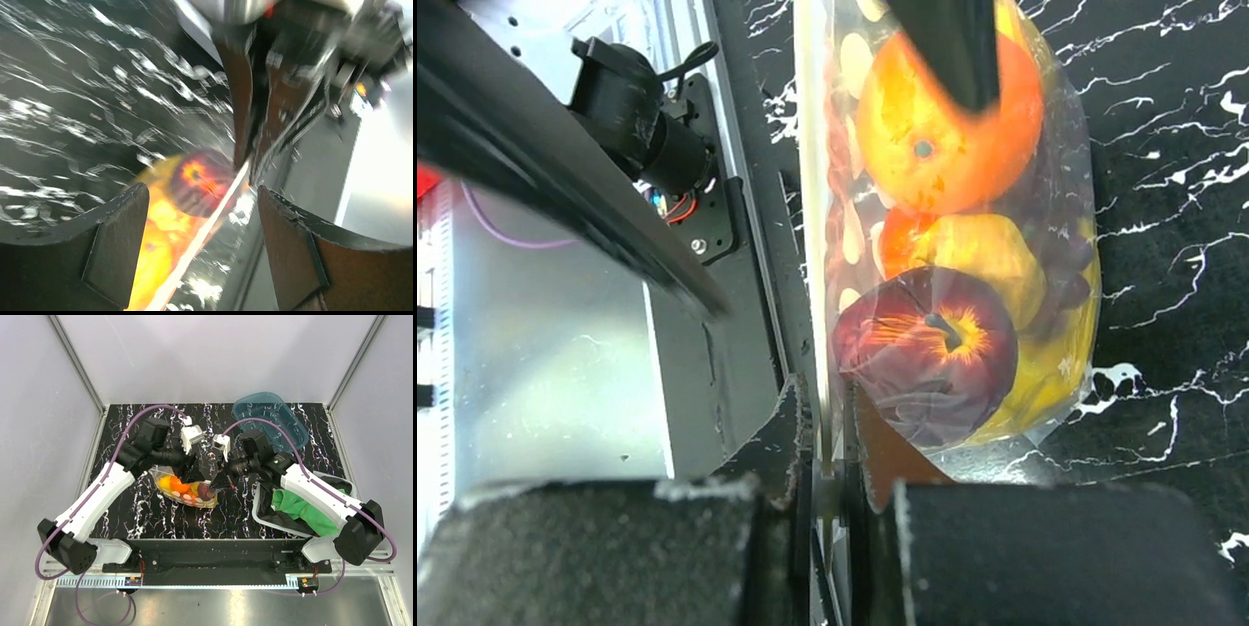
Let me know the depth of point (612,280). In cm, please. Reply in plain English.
I'd say 52.3 cm.
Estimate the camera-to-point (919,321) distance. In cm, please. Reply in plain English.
About 16.4 cm.
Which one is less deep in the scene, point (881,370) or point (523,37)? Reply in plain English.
Point (881,370) is in front.
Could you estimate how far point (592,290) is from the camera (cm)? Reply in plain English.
53.5 cm from the camera.
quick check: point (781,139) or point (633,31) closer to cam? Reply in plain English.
Point (781,139), it seems.
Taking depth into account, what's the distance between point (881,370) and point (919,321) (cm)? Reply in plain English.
It's about 2.1 cm.
